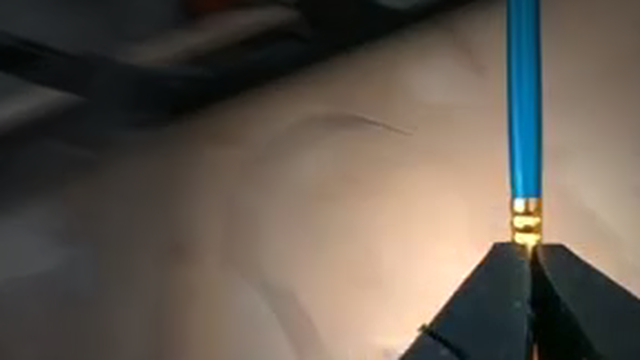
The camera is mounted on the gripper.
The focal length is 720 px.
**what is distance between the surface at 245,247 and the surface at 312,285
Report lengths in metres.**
0.056

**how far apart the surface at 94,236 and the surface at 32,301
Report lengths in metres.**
0.047

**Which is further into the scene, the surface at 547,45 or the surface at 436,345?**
surface at 547,45

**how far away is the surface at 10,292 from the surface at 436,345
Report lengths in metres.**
0.390

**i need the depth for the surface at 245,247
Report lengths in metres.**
0.368

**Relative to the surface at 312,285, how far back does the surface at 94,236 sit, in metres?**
0.106

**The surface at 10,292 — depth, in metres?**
0.418

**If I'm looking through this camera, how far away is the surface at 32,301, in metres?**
0.404

